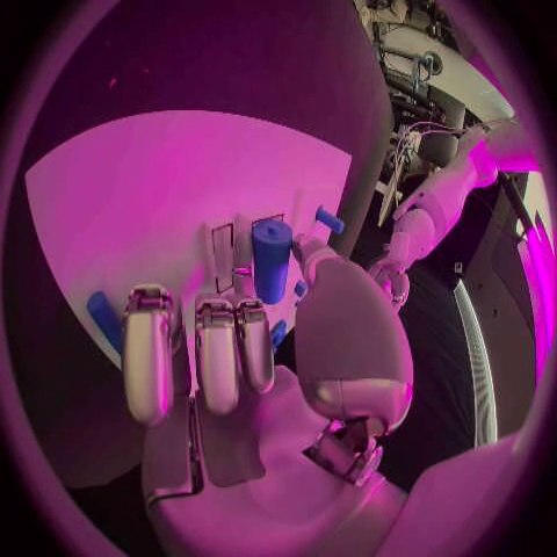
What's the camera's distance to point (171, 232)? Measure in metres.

0.095 metres

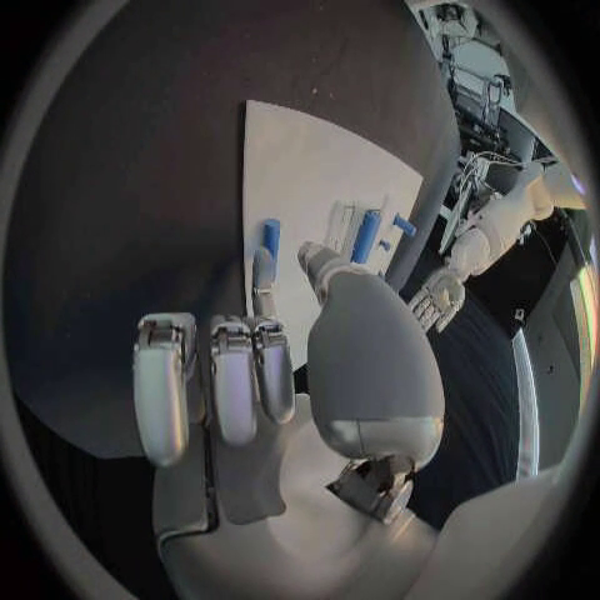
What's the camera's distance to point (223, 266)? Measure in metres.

0.145 metres

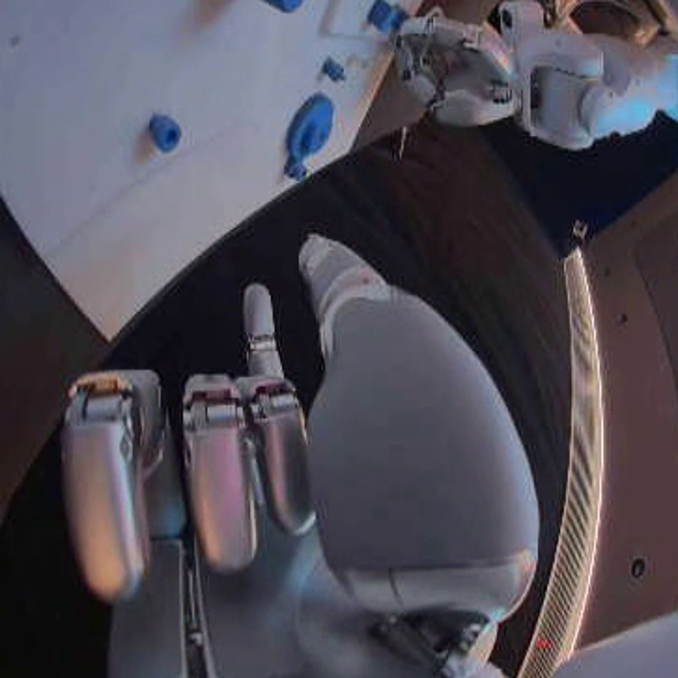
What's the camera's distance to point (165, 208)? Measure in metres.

0.141 metres

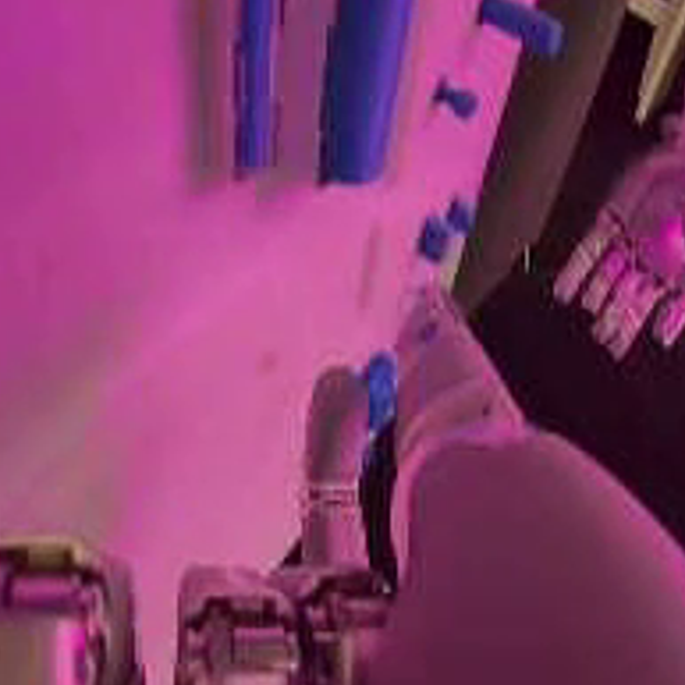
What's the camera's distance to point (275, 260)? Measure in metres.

0.213 metres

